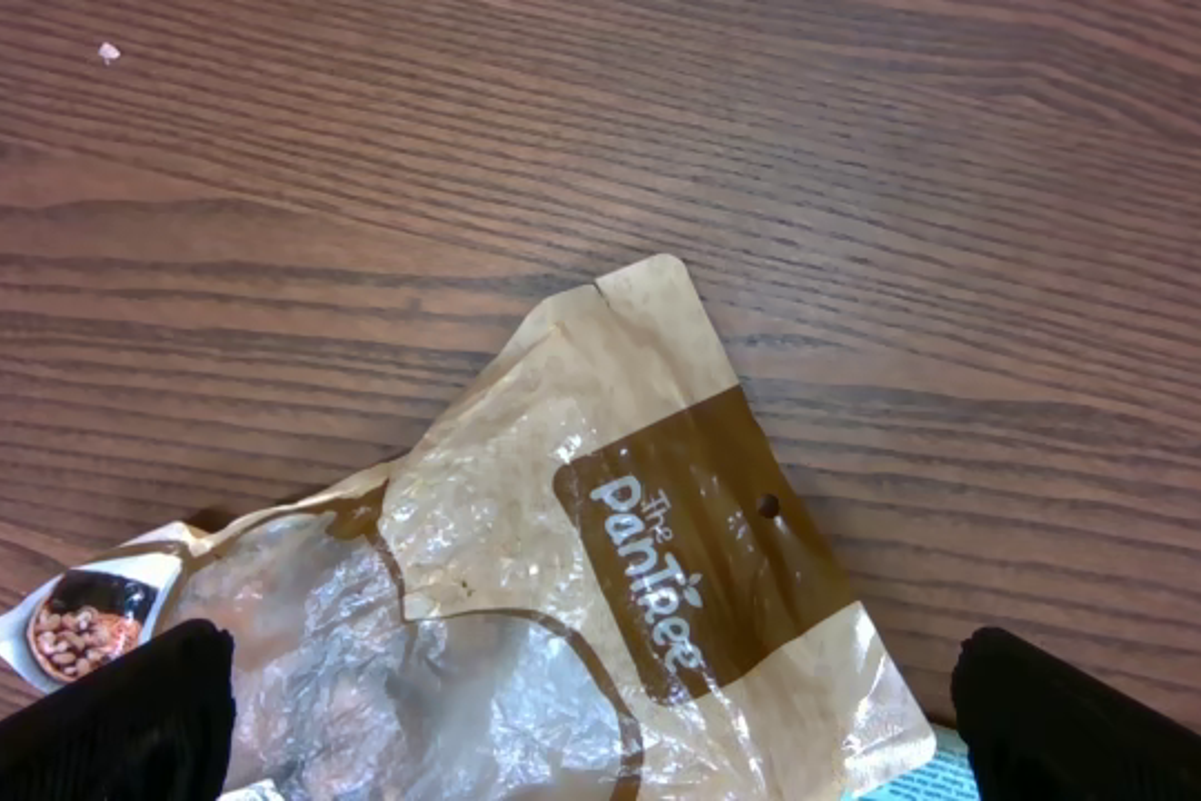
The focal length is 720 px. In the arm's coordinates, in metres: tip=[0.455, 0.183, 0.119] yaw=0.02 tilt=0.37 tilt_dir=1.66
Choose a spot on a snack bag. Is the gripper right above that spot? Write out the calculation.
Snack bag: at (546, 619)
Where the gripper would land: (623, 508)
Offset right in the picture ≈ -0.022 m
Offset up in the picture ≈ -0.032 m
Picture right, in the arm's axes = (cos(yaw), sin(yaw)) = (cos(0.02), sin(0.02)) = (1.000, 0.020)
Picture up, in the arm's axes = (-sin(yaw), cos(yaw)) = (-0.020, 1.000)
Move = offset right × picture right + offset up × picture up = -0.022 × (1.000, 0.020) + (-0.032) × (-0.020, 1.000) = (-0.021, -0.032) m
Target = tip + move = (0.455, 0.183) + (-0.021, -0.032) = (0.434, 0.151) m
Length of the move = √((-0.021)² + (-0.032)²) = 0.038 m
Lined up (within 0.02 m)? 0.038 ≥ 0.02, so no
